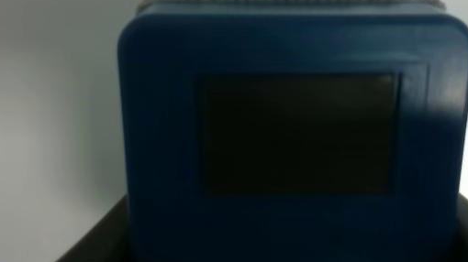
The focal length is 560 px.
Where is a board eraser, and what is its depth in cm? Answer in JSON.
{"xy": [295, 151], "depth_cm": 8.6}
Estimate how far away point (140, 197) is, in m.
0.088
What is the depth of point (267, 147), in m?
0.086
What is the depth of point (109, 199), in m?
0.176
